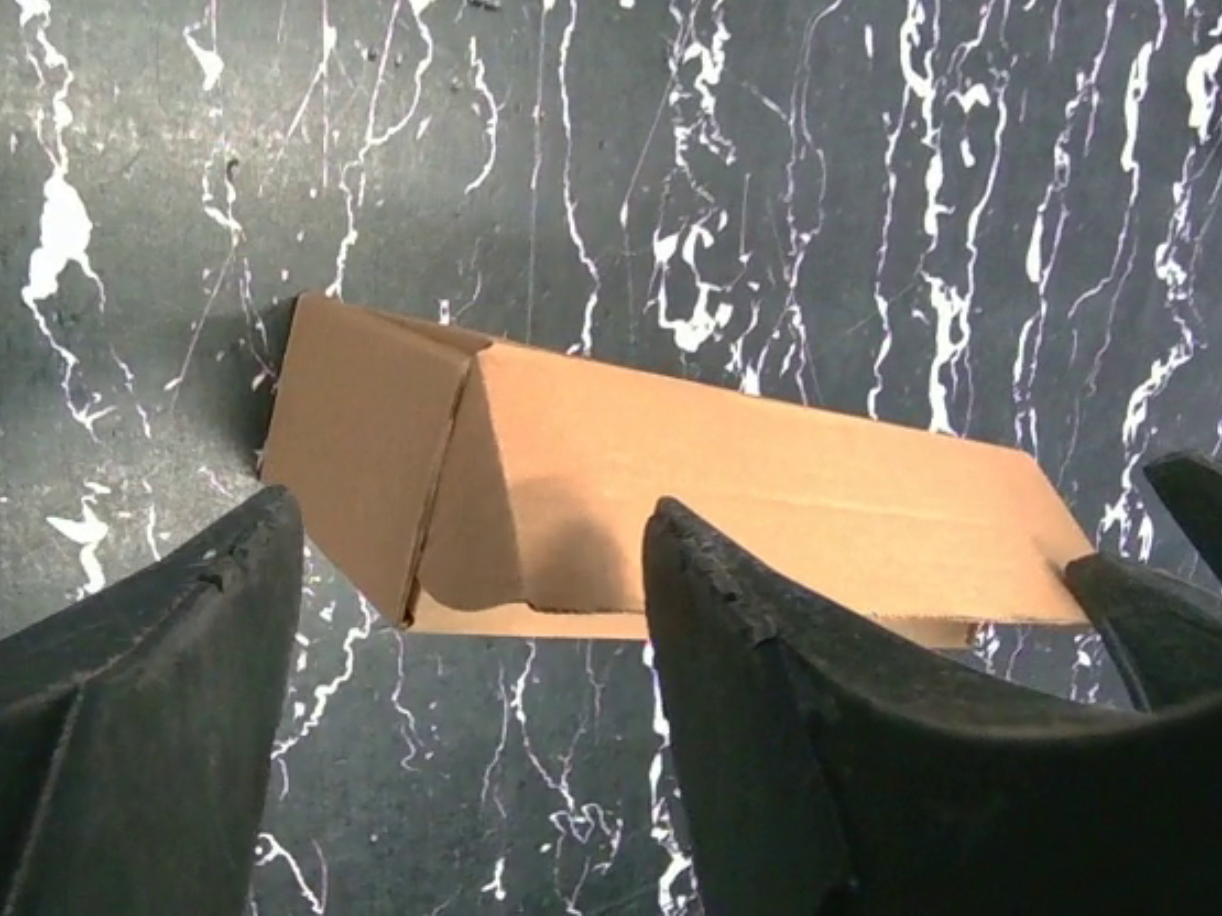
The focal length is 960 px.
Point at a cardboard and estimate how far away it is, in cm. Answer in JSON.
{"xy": [476, 454], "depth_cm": 16.3}
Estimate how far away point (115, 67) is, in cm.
21.4
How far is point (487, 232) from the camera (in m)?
0.268
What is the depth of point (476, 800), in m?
0.307
